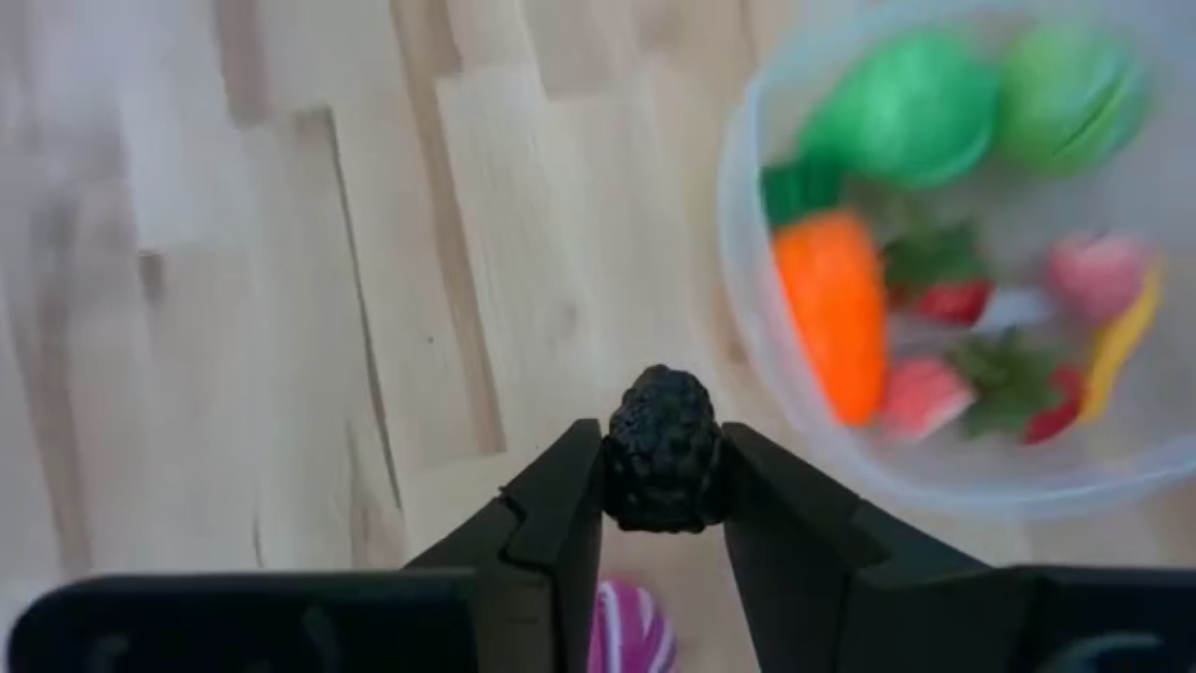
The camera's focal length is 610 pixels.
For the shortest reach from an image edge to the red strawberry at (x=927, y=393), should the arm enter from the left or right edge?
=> right
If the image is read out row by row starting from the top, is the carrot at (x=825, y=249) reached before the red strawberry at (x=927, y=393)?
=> yes
